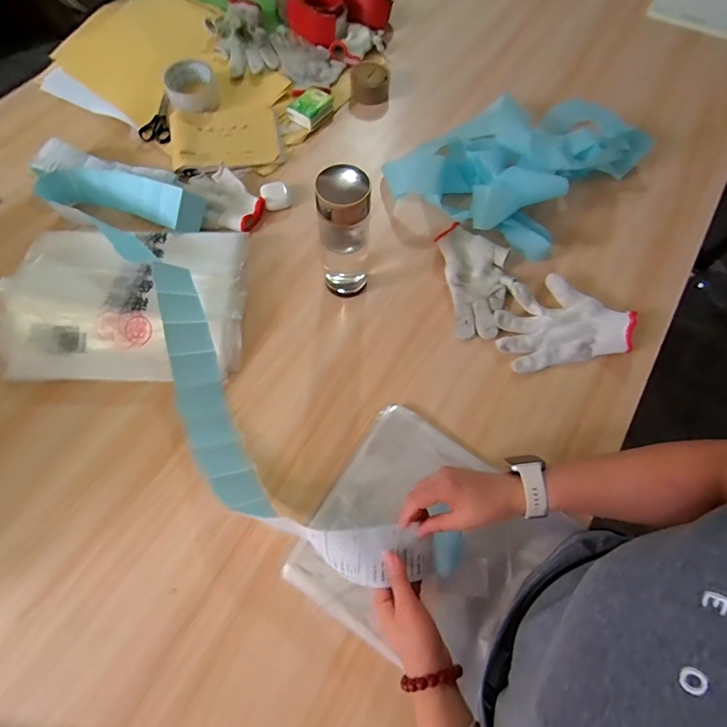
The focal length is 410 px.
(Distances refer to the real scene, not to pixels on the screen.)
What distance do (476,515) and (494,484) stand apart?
3.7 cm

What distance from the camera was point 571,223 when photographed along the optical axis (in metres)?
0.67

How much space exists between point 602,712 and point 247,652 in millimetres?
362

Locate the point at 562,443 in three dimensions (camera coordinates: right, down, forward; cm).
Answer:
(25.6, 10.3, 52.7)

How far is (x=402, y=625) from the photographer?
0.39 m

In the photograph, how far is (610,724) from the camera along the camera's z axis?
0.670 ft

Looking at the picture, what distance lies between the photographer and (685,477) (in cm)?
36.4

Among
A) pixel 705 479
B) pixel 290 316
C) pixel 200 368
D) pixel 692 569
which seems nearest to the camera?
pixel 692 569

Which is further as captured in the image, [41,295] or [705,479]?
[41,295]

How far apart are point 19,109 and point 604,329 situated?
1.04m

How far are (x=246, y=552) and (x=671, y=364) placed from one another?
151.0cm

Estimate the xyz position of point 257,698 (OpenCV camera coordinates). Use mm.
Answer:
(-110, 348, 425)

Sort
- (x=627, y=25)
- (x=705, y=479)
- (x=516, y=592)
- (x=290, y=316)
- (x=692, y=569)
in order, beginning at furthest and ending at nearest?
(x=627, y=25) > (x=290, y=316) > (x=516, y=592) > (x=705, y=479) > (x=692, y=569)

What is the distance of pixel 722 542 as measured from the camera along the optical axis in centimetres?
22.4

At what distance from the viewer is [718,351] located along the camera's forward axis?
138.5cm

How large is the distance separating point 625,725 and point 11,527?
2.062 ft

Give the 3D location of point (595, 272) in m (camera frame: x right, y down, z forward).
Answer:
(0.354, -0.139, 0.626)

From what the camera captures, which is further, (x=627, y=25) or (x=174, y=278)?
(x=627, y=25)

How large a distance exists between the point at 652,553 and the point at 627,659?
0.200 ft

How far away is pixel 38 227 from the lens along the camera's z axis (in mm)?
660

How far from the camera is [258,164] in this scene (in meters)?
0.71

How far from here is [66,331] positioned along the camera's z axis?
0.56 m

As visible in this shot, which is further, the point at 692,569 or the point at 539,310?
the point at 539,310
